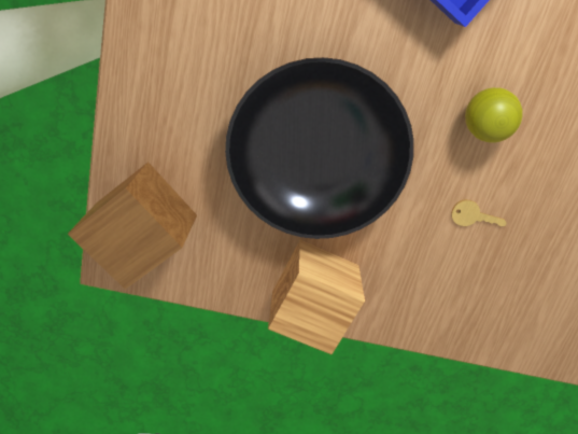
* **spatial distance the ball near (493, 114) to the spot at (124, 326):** 1.410 m
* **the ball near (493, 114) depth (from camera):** 0.376 m
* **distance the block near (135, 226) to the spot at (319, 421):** 1.470 m
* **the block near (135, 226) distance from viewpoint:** 0.398 m
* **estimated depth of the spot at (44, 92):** 1.315 m
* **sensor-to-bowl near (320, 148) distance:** 0.426 m
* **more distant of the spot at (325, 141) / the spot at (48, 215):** the spot at (48, 215)
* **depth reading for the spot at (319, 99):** 0.410 m
